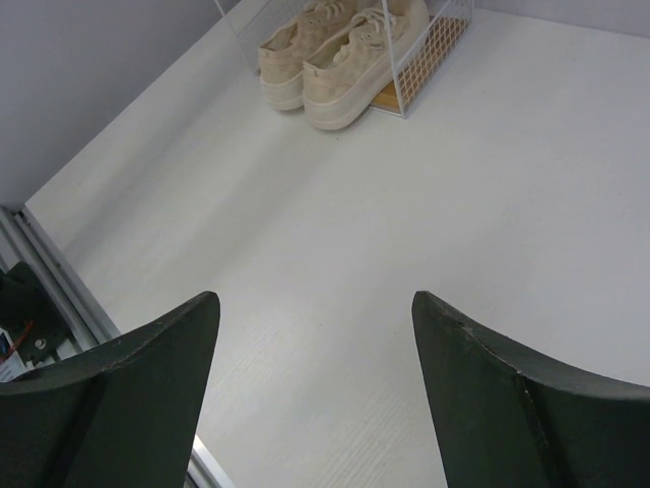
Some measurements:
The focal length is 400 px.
Would the spot at (291,125) be farther from the viewpoint than the spot at (390,226)? (yes/no)

yes

How far from the camera would you say the spot at (271,401) is, in m? Tell me briefly.

Relative to the camera, the spot at (271,401) sits at a depth of 0.420 m.

How far are the spot at (209,87) and the spot at (269,56) from each other, in m? Tell me briefly.

Between the spot at (209,87) and the spot at (269,56), the distance is 0.211 m.

Tell me how far into the scene the spot at (269,56) sits, measured from the camera. Use m. Tell me briefly.

Seen from the camera, the spot at (269,56) lies at a depth of 0.567 m.

